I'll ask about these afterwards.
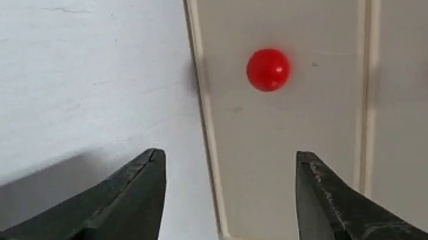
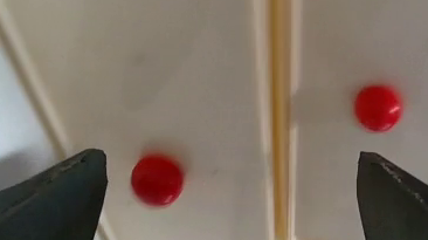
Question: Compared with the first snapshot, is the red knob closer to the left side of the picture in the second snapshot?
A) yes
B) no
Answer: A)

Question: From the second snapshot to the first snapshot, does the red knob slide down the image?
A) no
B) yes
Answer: A)

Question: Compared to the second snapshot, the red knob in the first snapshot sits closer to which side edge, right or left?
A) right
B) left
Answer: A)

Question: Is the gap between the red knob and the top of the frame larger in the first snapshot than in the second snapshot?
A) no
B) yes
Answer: A)

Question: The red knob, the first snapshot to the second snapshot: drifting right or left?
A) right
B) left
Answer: B)

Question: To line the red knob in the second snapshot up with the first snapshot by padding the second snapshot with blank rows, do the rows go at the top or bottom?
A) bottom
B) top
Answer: A)

